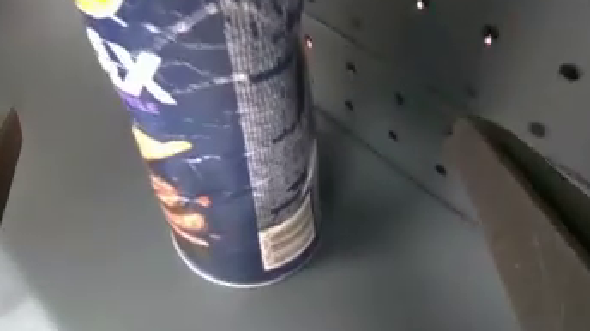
Depth-wise, the surface at (218, 282) or the surface at (47, 155): which comes first?
(A) the surface at (47, 155)
(B) the surface at (218, 282)
=> (B) the surface at (218, 282)
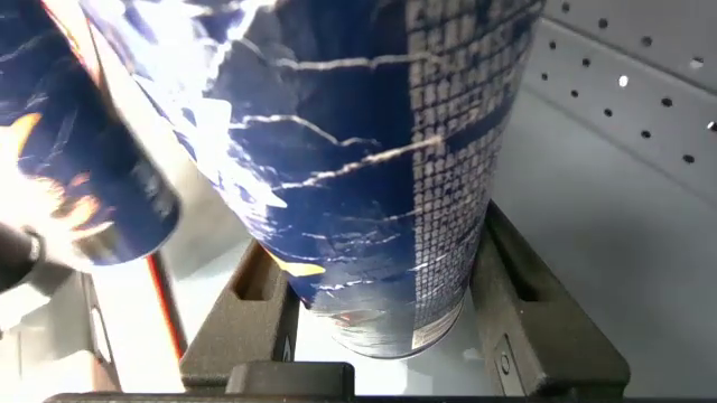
Depth-wise, the surface at (631, 57) or the surface at (219, 311): which comes first?
(A) the surface at (631, 57)
(B) the surface at (219, 311)
=> (B) the surface at (219, 311)
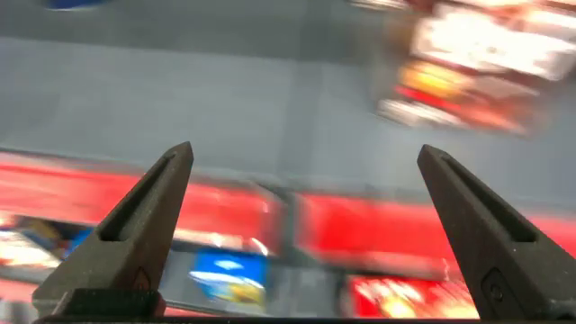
Depth-wise, the surface at (544, 142) or the surface at (160, 235): which comes first?
(A) the surface at (544, 142)
(B) the surface at (160, 235)
=> (B) the surface at (160, 235)
